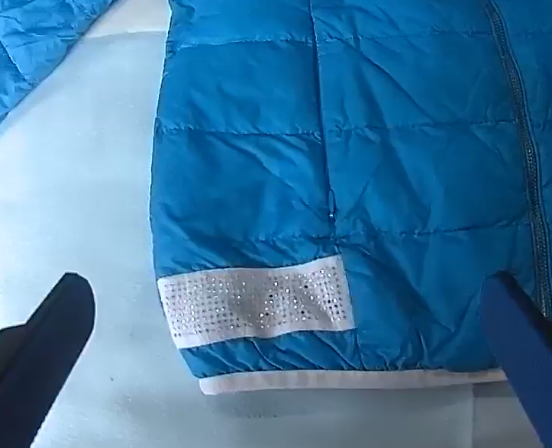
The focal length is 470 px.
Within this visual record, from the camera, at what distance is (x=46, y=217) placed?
28.9 cm

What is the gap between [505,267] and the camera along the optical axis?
24.0cm

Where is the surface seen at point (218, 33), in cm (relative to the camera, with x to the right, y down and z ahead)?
(-3.8, -12.2, 28.5)

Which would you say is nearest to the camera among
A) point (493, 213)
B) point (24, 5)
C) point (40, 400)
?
point (40, 400)

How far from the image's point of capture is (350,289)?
245 mm

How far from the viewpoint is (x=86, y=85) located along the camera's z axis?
12.10 inches

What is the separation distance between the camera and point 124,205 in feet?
0.938

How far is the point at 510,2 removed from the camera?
271 millimetres

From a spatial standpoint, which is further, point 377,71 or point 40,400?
point 377,71

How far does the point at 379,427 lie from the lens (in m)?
0.244

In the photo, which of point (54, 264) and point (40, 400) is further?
point (54, 264)

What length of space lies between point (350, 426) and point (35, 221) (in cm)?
23.6

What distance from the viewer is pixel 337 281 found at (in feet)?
0.813

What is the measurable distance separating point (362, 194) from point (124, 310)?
6.16 inches

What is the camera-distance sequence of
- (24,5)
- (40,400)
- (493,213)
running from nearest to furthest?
(40,400)
(493,213)
(24,5)

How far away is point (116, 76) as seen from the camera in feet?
1.004

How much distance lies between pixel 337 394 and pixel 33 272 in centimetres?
20.5

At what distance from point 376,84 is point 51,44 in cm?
23.3

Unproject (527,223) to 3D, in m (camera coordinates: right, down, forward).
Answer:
(0.145, 0.004, 0.245)

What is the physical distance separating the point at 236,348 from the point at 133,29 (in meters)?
0.234

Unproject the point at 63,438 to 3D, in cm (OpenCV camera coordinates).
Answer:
(-13.3, 14.1, 25.5)

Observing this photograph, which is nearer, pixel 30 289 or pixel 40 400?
pixel 40 400

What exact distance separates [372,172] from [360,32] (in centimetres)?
9.5
